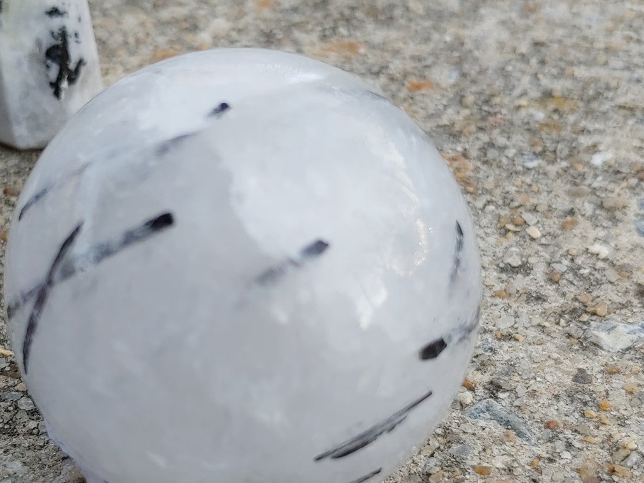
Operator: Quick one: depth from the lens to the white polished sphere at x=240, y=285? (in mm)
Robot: 202 millimetres
